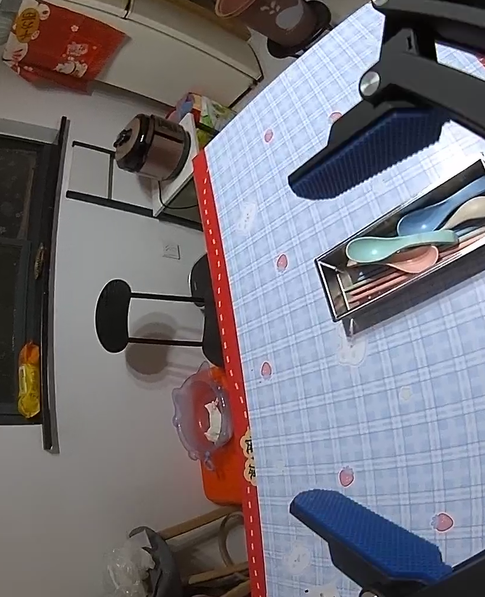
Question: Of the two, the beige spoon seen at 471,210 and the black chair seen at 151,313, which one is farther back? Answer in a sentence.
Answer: Out of the beige spoon seen at 471,210 and the black chair seen at 151,313, the one further from the camera is the black chair.

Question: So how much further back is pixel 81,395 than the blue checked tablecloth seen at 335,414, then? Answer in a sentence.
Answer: Pixel 81,395 sits deeper in the scene than the blue checked tablecloth seen at 335,414, by 65.2 centimetres.

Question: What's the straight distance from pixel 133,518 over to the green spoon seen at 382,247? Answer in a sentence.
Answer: The 3D distance between pixel 133,518 and the green spoon seen at 382,247 comes to 117.9 centimetres.

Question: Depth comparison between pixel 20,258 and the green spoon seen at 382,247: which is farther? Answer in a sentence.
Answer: Between pixel 20,258 and the green spoon seen at 382,247, the object deeper in the scene is pixel 20,258.

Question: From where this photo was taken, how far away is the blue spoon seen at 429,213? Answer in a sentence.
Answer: From the viewpoint of this photo, the blue spoon seen at 429,213 is 40.5 centimetres away.

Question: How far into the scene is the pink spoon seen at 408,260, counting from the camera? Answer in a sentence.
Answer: The pink spoon seen at 408,260 has a depth from the camera of 42.4 centimetres.

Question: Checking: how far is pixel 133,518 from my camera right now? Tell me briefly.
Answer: The range from the camera to pixel 133,518 is 106.7 centimetres.

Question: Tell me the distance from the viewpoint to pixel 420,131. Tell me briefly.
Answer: The z-distance from the camera to pixel 420,131 is 7.5 centimetres.

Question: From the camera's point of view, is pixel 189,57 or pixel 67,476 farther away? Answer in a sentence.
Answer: Looking at pixel 67,476 and pixel 189,57, the one further back is pixel 189,57.

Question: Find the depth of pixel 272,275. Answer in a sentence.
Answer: From the viewpoint of this photo, pixel 272,275 is 62.5 centimetres away.

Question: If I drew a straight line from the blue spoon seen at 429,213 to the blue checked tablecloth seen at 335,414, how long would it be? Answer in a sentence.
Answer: The distance from the blue spoon seen at 429,213 to the blue checked tablecloth seen at 335,414 is 30.2 centimetres.

